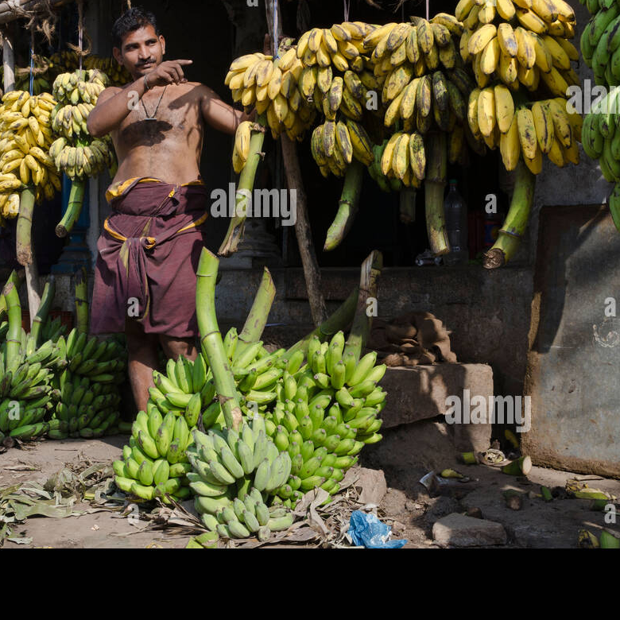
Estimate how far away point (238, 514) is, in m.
2.947
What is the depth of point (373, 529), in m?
2.814
